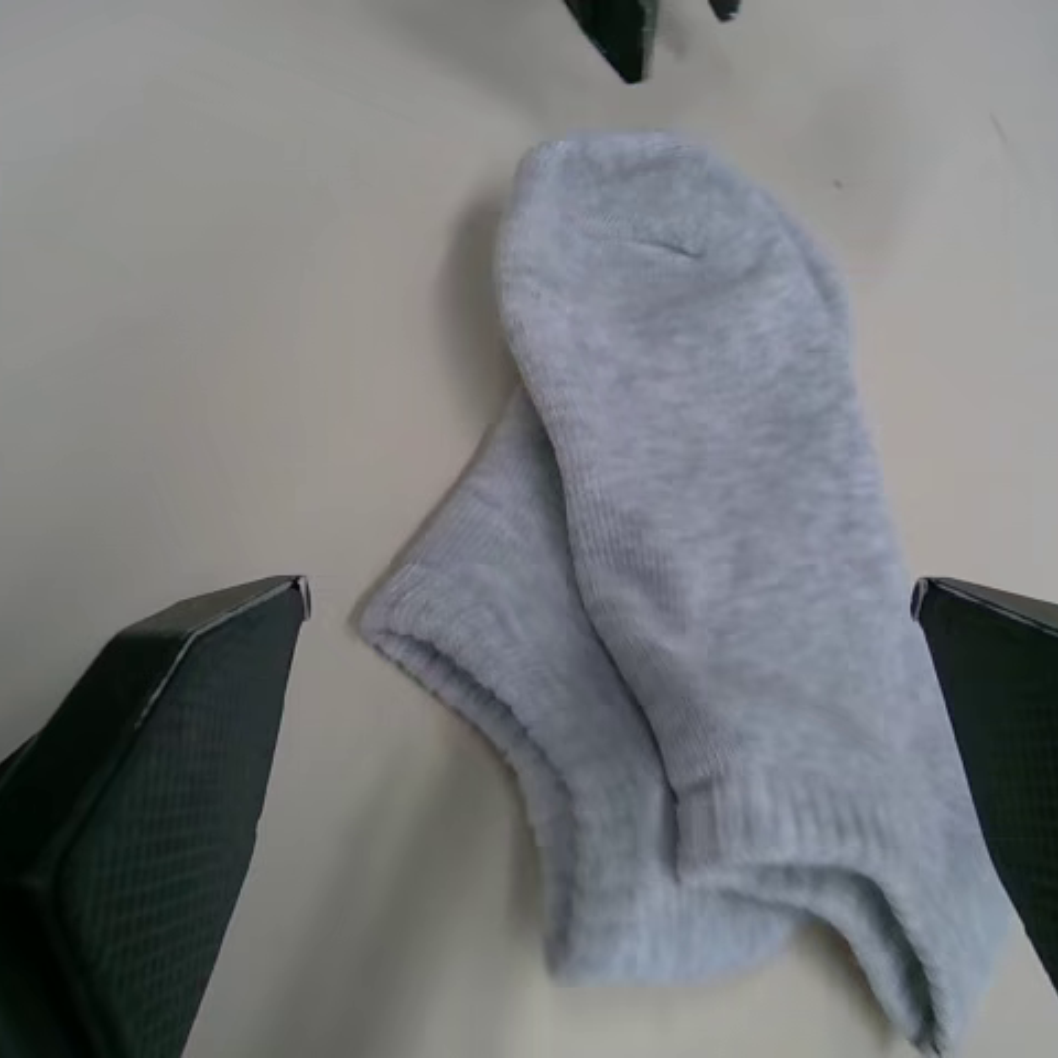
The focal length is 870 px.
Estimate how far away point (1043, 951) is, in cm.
7.5
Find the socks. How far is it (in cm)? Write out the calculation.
Position in the image: (688, 574)
Opposite edges: (519, 168), (740, 967)
Size in pixels = sqrt((740 - 519)^2 + (967 - 168)^2) = 829 px
Physical size ≈ 16.6 cm
Depth = focal length * physical size / size in pixels = 870 * 16.6 / 829 = 17.4 cm
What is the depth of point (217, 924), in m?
0.076
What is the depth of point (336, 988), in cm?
12.2
